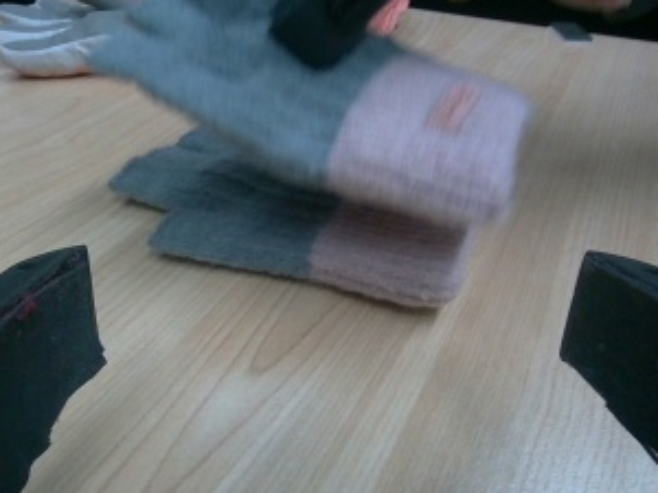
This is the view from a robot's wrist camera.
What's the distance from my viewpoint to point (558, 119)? 29.7 centimetres.
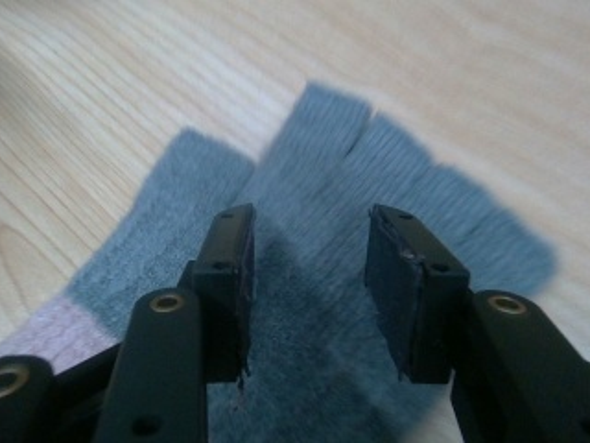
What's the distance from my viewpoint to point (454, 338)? 6.9 centimetres.
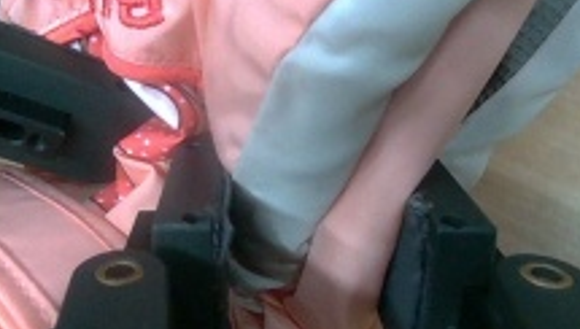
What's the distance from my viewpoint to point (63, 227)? 8.5 centimetres.
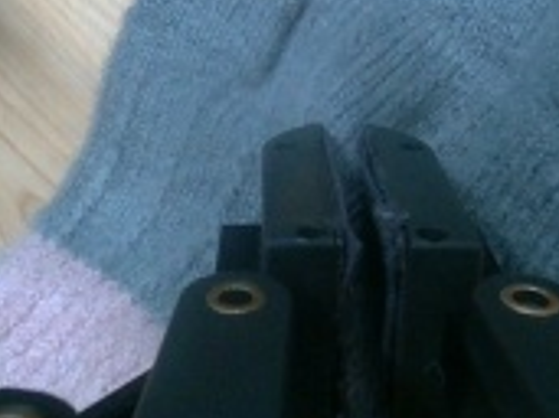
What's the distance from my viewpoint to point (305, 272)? 7.5 centimetres.
